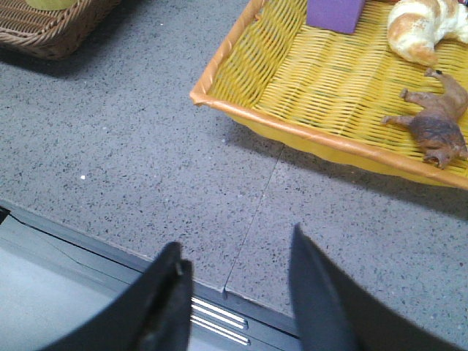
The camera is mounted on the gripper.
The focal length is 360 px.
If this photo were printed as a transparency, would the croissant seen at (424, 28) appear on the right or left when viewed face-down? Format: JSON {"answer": "left"}
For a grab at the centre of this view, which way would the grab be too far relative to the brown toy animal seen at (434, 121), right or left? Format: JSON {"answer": "left"}
